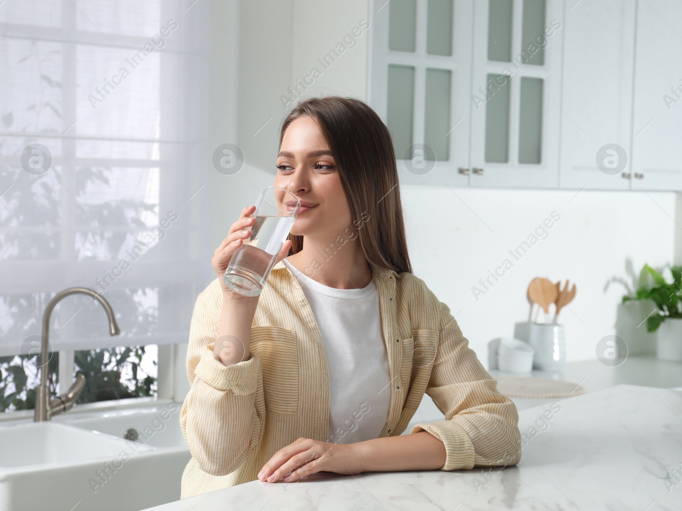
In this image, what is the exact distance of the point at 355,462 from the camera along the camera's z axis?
2.89 ft

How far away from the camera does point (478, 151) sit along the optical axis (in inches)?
91.1

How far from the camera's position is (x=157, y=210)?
214 centimetres

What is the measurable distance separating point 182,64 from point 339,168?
1.28 meters

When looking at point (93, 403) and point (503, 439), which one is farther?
point (93, 403)

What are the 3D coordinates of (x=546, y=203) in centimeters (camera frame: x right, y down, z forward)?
(85, -22, 299)

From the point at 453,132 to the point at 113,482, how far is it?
4.62ft

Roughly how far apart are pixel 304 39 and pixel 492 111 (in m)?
0.66

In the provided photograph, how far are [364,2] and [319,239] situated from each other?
1.12 m

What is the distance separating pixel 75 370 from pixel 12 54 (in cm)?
94

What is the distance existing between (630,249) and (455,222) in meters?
1.03

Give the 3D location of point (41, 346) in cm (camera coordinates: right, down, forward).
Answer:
(-82, 25, 194)

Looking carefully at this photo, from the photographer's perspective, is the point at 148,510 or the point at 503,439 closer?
the point at 148,510

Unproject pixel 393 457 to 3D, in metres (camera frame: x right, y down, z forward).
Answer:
(0.07, 0.26, 0.92)

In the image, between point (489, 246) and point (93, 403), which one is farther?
point (489, 246)

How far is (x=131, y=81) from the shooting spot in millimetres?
2094

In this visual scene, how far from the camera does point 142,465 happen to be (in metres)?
1.62

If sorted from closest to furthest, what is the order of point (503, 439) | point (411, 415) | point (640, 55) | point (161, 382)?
1. point (503, 439)
2. point (411, 415)
3. point (161, 382)
4. point (640, 55)

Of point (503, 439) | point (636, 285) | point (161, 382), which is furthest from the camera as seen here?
point (636, 285)

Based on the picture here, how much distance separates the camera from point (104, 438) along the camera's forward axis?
1775mm

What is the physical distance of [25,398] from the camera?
6.78 feet

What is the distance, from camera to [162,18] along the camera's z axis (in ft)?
6.97

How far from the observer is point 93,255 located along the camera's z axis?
2.03 metres
